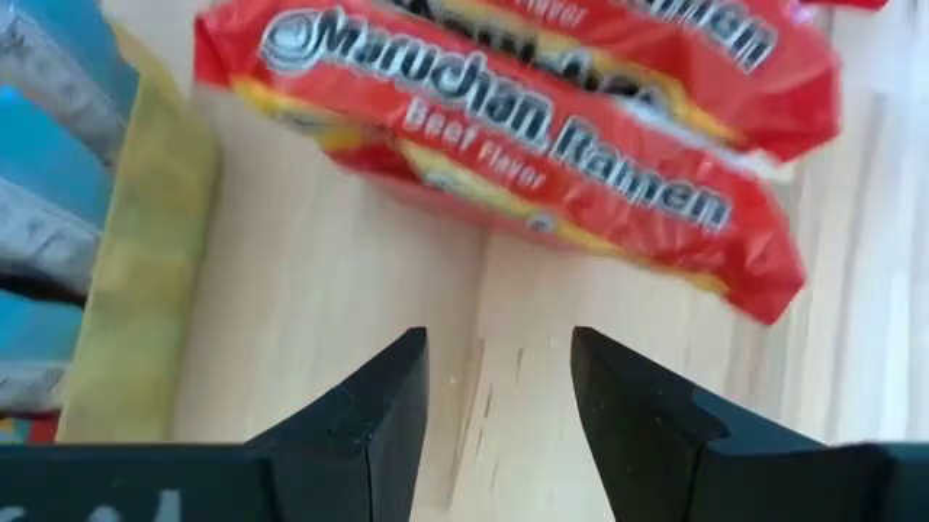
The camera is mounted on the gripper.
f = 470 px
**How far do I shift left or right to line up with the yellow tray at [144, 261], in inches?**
left 4.5

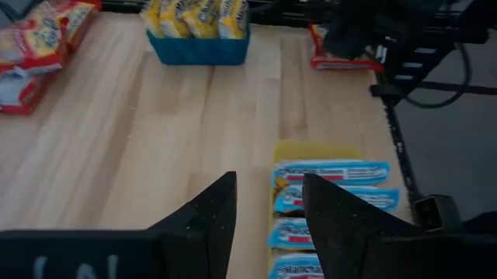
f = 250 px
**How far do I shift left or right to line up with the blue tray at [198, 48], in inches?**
left 4.2

